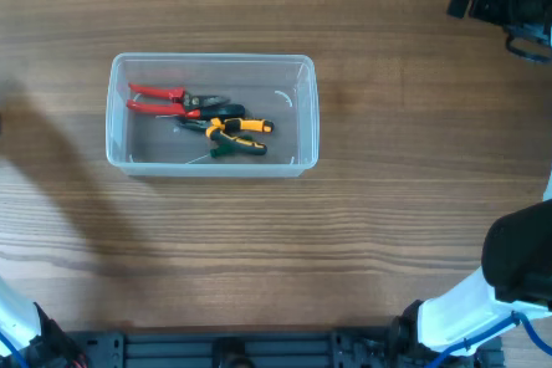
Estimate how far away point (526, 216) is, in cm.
46.4
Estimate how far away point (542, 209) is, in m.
0.442
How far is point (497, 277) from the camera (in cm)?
49.0
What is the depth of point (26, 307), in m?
0.681
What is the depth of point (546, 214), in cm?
43.6
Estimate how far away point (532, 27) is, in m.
0.667
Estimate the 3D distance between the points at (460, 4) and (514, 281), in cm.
36.6
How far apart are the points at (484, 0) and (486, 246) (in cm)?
30.8
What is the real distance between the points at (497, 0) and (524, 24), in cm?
4.7
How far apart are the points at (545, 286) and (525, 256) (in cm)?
4.4
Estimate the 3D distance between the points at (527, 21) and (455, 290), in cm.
30.6
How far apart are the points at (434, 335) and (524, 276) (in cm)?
21.1
